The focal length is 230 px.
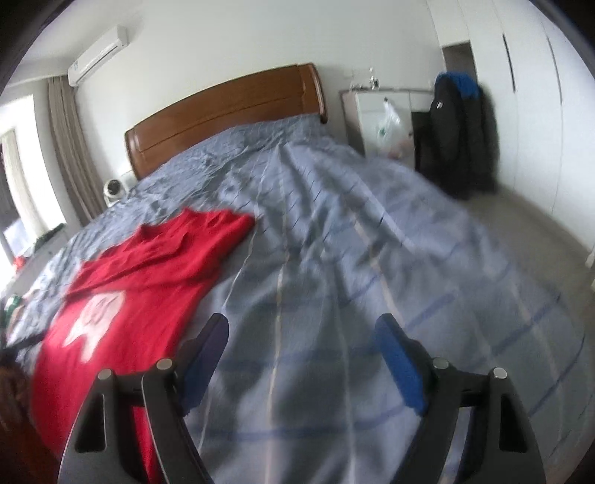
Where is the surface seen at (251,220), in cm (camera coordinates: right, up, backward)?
(-7.4, 5.4, -34.2)

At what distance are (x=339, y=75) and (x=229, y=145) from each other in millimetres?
1173

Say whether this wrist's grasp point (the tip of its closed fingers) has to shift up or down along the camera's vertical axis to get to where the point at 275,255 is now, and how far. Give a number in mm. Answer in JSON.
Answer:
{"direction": "up", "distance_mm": 37}

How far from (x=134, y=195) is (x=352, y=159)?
1.310m

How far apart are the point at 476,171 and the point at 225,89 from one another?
208.0cm

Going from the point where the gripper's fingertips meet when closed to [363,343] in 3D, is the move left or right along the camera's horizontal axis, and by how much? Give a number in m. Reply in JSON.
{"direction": "right", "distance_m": 0.045}

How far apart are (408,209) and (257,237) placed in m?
0.202

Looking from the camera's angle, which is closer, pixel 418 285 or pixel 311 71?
pixel 418 285

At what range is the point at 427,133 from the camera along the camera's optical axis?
1370 mm

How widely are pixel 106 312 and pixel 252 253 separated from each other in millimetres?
224

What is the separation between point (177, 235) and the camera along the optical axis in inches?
14.33

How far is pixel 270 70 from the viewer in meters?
1.395

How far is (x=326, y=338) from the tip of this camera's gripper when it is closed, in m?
0.044

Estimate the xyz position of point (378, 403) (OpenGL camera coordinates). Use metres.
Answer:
(0.048, -0.091, -0.115)

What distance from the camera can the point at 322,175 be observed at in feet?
1.341

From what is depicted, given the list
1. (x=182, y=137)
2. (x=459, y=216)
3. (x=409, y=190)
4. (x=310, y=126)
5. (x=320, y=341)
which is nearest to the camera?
(x=320, y=341)

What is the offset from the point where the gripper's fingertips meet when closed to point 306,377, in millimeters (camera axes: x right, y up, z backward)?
(3, -43, -7)

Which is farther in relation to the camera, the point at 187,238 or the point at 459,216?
the point at 187,238

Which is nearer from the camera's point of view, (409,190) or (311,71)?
(409,190)

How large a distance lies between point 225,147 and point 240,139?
11.0 cm

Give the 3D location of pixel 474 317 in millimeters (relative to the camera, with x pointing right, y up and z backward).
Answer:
(121, -43, -123)

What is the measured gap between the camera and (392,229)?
0.250 metres

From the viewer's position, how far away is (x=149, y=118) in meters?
1.456

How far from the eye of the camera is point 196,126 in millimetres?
1531

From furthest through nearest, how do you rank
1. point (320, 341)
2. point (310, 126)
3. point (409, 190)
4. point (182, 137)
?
point (182, 137) > point (310, 126) > point (409, 190) > point (320, 341)

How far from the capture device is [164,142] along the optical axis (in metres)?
1.564

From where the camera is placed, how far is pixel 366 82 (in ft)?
4.994
